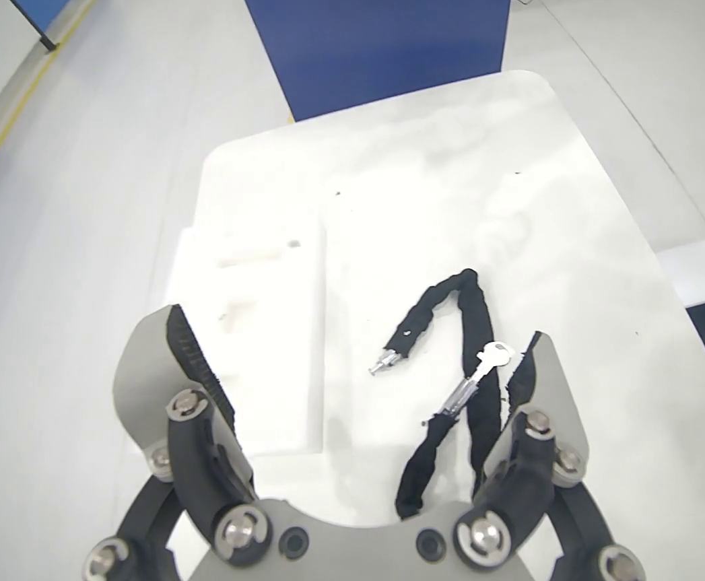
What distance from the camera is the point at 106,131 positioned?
6.619 ft

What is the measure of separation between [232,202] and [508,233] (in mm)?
417

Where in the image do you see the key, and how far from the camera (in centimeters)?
(494, 355), 31.8 centimeters

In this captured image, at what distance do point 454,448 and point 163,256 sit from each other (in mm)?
1459

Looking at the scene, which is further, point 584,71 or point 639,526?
point 584,71

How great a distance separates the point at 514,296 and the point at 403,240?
15.5 cm

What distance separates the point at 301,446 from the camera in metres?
0.292

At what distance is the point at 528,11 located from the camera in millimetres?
1674

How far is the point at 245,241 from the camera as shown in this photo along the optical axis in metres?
0.447

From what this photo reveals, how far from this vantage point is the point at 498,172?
44.6cm

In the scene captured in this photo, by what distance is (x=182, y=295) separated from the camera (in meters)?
0.418

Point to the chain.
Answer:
(471, 332)

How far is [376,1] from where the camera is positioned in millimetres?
508

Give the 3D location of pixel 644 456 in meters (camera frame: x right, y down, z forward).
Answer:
(0.263, 0.148, 0.255)

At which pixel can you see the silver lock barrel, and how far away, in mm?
(458,396), 308 mm

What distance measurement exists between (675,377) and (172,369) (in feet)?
1.362

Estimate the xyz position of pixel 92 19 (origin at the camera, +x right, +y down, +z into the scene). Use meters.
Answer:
(-2.650, -2.769, 3.252)

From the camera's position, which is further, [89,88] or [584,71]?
[89,88]

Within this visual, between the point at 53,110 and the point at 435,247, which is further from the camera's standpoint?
the point at 53,110

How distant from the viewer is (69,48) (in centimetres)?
299.7
